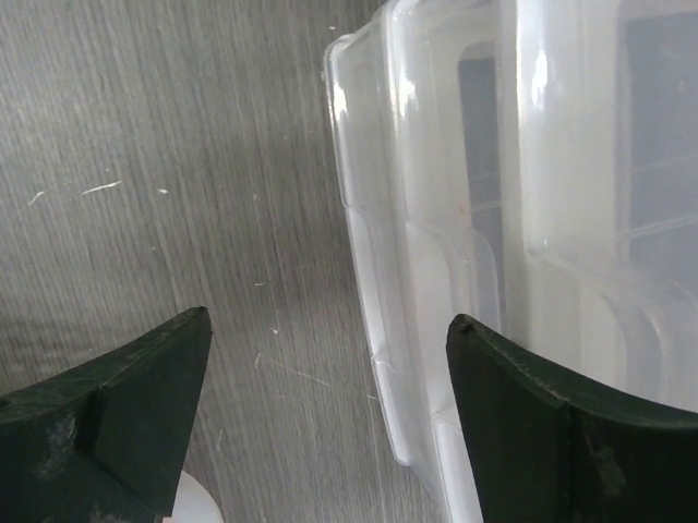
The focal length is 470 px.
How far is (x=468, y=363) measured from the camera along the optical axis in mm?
126

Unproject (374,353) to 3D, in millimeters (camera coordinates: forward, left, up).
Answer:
(262, -14, -51)

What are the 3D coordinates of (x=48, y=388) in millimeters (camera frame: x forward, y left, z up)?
(83, 55, -23)

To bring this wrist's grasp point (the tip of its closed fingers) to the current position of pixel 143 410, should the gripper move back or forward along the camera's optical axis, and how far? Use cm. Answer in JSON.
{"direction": "back", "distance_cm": 5.0}

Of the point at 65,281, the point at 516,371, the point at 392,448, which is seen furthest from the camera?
the point at 392,448

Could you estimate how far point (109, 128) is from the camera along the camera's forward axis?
0.648 ft

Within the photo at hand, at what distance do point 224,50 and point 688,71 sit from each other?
0.27m

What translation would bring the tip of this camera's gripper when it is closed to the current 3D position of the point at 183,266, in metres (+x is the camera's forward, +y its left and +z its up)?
(0.071, 0.070, 0.018)

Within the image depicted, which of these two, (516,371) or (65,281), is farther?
(65,281)

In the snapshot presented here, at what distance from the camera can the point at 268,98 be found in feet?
0.71

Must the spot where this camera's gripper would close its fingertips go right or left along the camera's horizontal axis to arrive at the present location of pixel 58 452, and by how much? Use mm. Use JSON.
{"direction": "left", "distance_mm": 35}

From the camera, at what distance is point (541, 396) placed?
0.08 metres

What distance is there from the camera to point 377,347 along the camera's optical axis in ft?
0.86

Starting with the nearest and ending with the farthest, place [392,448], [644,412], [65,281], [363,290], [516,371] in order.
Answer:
[644,412] < [516,371] < [65,281] < [363,290] < [392,448]

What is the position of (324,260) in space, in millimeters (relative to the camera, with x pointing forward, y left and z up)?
(242, 13, 0)

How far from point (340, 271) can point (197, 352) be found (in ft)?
0.39

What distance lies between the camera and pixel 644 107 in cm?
28.1

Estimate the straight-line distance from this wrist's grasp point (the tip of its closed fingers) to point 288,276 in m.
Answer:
0.09

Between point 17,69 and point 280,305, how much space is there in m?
0.15

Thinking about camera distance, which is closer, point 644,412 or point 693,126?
point 644,412

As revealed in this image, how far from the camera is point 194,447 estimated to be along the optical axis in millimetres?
241

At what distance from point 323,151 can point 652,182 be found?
20.9cm

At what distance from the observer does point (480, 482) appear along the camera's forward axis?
117mm

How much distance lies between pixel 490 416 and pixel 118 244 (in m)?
0.17

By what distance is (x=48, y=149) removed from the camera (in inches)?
7.55

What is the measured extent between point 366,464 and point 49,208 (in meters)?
0.21

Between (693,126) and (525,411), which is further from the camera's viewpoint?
(693,126)
